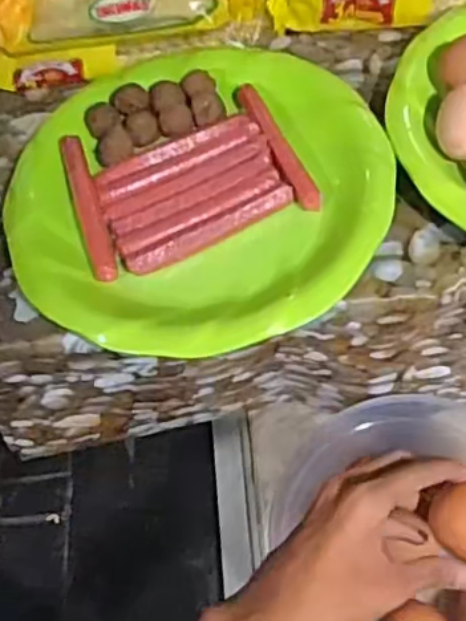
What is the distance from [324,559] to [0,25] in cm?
42.1

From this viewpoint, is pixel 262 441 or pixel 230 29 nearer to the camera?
pixel 230 29

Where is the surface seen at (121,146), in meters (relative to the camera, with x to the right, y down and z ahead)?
(-0.074, -0.109, 0.507)

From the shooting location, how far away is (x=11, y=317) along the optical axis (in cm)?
47.1

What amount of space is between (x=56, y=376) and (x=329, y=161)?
0.22 metres

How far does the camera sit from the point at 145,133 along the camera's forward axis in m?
0.51

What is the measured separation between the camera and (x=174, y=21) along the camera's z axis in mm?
536

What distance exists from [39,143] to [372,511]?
0.32 meters

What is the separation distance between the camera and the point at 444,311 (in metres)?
0.46

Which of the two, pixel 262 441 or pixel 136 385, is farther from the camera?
pixel 262 441

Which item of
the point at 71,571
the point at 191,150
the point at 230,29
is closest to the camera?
the point at 191,150

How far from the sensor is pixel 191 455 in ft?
2.12

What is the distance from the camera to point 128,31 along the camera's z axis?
527 millimetres

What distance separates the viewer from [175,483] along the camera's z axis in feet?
2.11

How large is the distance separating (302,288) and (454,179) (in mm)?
123

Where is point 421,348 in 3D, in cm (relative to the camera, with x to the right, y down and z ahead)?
(12.7, 2.6, 49.8)

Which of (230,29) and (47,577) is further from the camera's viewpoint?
(47,577)

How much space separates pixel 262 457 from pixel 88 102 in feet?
1.02

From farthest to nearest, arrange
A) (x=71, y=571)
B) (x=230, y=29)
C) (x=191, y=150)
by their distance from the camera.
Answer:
(x=71, y=571) → (x=230, y=29) → (x=191, y=150)

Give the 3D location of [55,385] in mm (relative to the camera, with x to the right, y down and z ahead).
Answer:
(-118, 50, 508)

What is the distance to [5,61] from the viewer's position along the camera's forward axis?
0.58m

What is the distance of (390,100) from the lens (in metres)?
0.50

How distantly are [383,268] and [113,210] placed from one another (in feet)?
0.56
